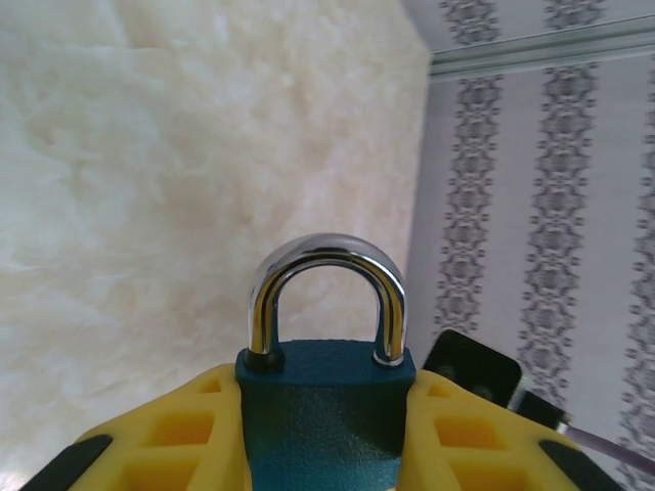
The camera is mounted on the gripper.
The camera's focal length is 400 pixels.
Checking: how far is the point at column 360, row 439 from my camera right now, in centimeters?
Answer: approximately 6.9 cm
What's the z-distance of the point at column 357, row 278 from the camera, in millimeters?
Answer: approximately 503 mm
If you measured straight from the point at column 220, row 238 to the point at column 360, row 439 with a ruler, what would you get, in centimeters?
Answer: approximately 24.9 cm
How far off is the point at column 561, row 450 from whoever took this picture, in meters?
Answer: approximately 0.062 m
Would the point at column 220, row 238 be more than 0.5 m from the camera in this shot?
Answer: no
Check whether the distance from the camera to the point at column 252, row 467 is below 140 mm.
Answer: yes
